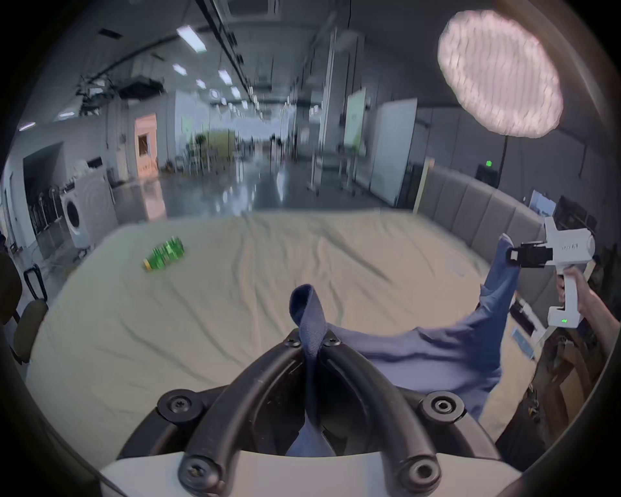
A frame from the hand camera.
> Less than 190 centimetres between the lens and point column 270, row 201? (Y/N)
N
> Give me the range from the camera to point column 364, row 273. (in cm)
Point column 364, row 273 sits about 56.6 centimetres away.
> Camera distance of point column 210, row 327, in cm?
About 35.1 centimetres from the camera.
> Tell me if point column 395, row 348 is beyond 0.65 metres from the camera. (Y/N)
N
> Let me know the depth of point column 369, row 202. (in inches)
Looks like 118.4 inches.
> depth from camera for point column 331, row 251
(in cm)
That's 65.7 centimetres.
